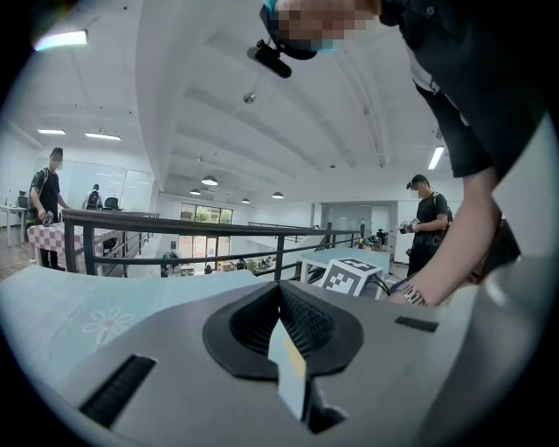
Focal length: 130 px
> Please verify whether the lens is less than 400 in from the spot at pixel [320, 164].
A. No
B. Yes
B
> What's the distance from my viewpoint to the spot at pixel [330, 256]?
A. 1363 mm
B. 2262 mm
A
